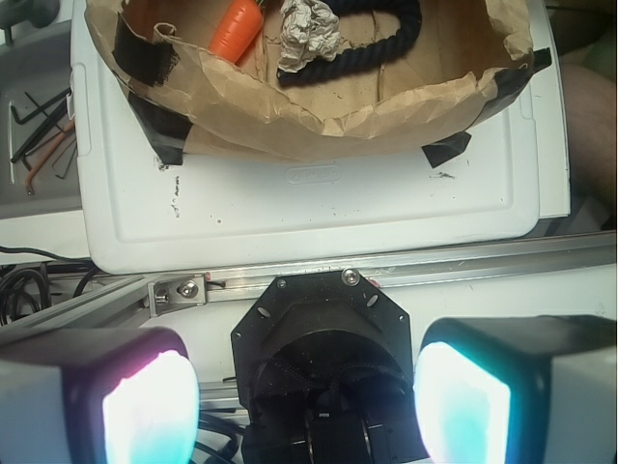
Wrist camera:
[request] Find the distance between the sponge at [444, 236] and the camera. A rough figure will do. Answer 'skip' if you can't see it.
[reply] skip
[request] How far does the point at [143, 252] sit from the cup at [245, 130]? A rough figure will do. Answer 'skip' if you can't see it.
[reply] skip
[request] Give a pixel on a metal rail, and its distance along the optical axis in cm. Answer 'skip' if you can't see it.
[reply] [386, 275], 29cm
